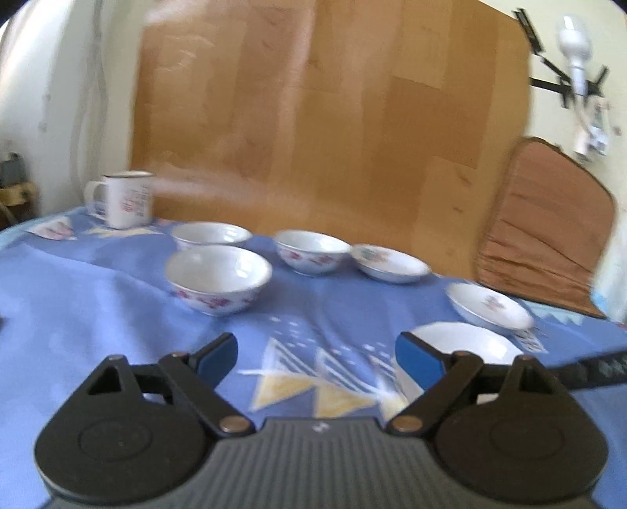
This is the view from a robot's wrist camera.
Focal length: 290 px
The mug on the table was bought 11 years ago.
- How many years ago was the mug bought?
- The mug was bought 11 years ago.
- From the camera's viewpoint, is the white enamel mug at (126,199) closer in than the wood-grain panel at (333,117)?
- Yes
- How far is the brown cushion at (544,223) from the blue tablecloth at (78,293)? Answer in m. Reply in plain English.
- Somewhere around 0.720 meters.
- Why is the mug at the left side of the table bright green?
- The mug on the left isn't green; it is white with a dark rim.
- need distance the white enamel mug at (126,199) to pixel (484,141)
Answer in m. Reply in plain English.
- About 0.603 meters apart.
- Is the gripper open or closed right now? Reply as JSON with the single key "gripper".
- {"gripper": "open"}
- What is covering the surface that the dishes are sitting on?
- A blue patterned cloth
